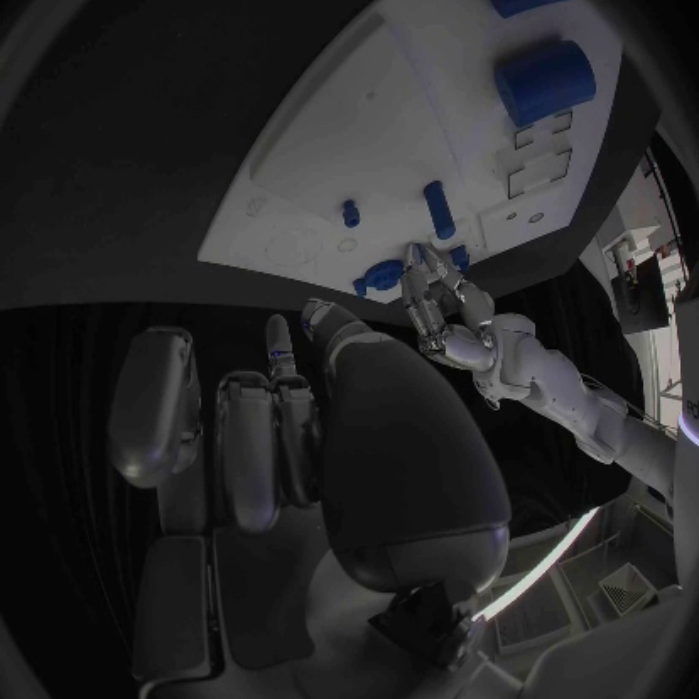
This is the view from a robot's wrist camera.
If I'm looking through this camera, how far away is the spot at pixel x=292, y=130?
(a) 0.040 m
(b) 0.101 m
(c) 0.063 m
(b) 0.101 m
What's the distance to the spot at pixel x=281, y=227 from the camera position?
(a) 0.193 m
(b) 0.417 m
(a) 0.193 m
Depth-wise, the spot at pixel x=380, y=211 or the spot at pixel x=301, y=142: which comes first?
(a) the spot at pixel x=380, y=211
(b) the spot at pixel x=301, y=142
(b) the spot at pixel x=301, y=142
